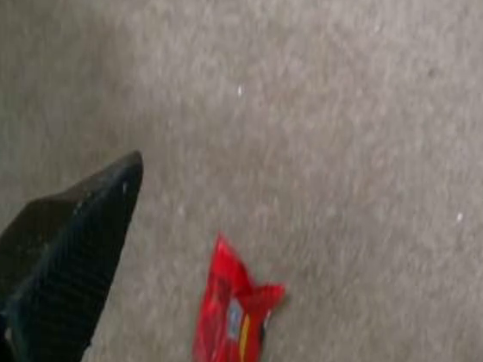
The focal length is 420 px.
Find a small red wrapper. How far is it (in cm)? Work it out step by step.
Pixel: (234, 350)
Opposite edges: (196, 331), (262, 346)
Size in the image = sqrt((262 - 196)**2 + (346 - 331)**2) = 68 px
Real size ~ 3.2 cm
Distance from the camera = focal length * real size / size in the image = 420 * 3.2 / 68 = 19.8 cm
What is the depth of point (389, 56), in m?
0.312
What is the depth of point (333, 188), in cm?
25.2
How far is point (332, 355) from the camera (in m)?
0.209
